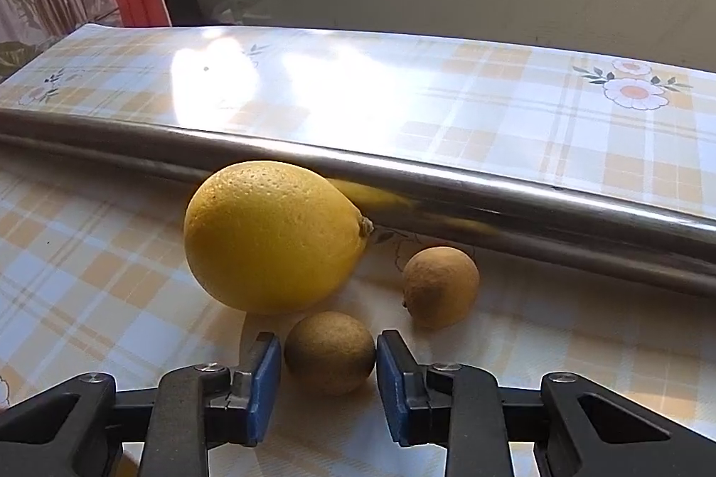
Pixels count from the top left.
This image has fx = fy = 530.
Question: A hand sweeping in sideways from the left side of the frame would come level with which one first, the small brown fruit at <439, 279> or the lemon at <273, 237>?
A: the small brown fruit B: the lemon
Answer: B: the lemon

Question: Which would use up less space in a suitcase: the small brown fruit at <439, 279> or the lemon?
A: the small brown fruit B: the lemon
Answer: A: the small brown fruit

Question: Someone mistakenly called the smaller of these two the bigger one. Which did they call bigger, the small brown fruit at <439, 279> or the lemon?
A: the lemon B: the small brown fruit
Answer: B: the small brown fruit

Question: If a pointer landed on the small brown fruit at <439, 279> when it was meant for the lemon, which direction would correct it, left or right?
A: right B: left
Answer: B: left

